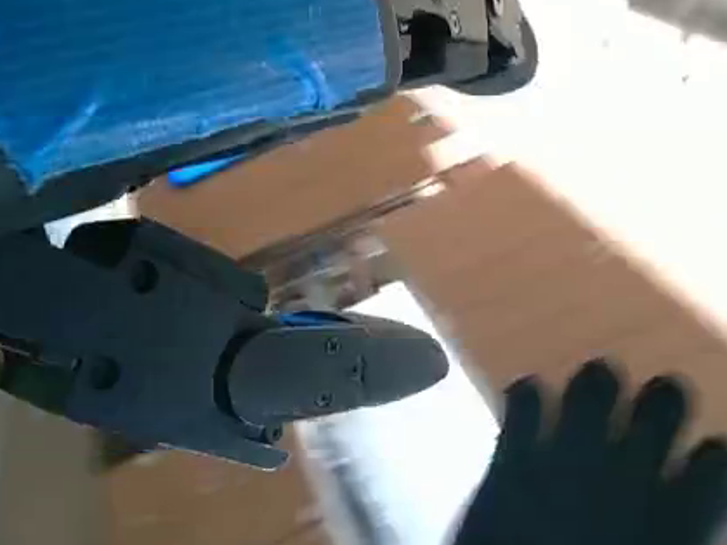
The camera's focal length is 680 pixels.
- What's the depth of the point at (634, 198) in this frame (m)?
- 3.43 m.
- Work out how far the point at (245, 485) is from the camera's viewpoint. Measure in m.
- 2.36 m.
- Determine whether the point at (523, 346) is positioned at a distance of less than 1.7 m from the camera.
- No.
- Which one is closer up, the point at (609, 141) or the point at (481, 339)?
- The point at (481, 339).
